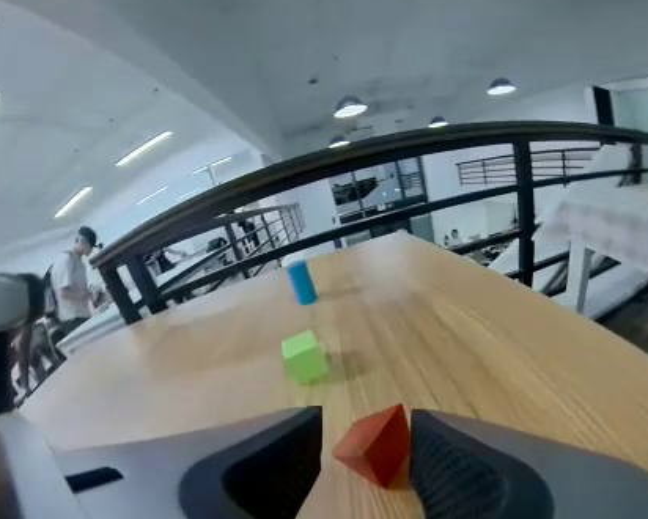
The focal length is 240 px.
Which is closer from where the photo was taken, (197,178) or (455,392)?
(455,392)

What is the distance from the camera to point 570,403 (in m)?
0.075

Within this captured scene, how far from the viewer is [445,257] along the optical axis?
34.3cm

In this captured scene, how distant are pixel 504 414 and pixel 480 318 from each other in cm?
10.2

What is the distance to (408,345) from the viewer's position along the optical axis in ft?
0.601

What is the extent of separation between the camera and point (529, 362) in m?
0.115

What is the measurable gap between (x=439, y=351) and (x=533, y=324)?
0.281 feet

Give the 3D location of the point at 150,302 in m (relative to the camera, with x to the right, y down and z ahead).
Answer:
(-0.623, 0.132, 0.766)

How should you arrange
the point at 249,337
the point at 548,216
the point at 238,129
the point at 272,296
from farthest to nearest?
the point at 238,129
the point at 548,216
the point at 272,296
the point at 249,337

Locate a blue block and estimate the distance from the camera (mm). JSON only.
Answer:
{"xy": [302, 280], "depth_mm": 334}

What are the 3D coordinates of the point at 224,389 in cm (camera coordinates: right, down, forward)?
(-10.2, 12.3, 20.8)

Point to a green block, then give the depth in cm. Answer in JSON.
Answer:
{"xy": [305, 357], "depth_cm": 17.8}

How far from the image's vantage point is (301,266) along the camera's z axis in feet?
1.091

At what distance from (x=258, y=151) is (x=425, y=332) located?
533.8cm

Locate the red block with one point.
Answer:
[373,444]

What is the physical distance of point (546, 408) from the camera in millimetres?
81

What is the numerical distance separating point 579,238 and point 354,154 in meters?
0.677

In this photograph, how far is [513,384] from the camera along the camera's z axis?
106 mm

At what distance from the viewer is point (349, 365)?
18.4 centimetres

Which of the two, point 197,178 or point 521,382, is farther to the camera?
point 197,178
